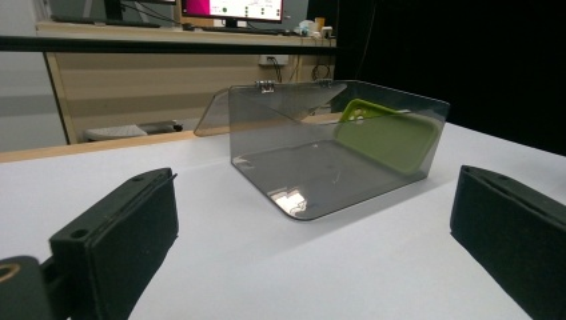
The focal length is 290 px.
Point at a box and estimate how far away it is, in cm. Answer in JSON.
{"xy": [335, 139], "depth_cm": 25.2}
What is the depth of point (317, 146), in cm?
24.4
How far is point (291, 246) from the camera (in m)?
0.243
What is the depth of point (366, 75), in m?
1.533
